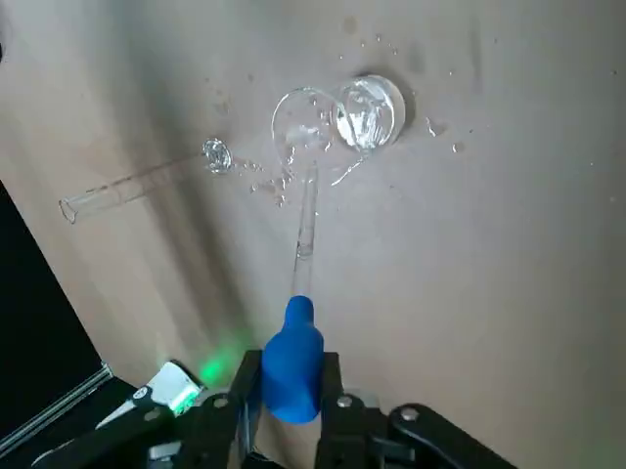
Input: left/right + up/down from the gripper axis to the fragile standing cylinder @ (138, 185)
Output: Left 8.8 inches, up 3.2 inches.
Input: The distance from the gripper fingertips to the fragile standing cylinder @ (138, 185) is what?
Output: About 16.6 inches.
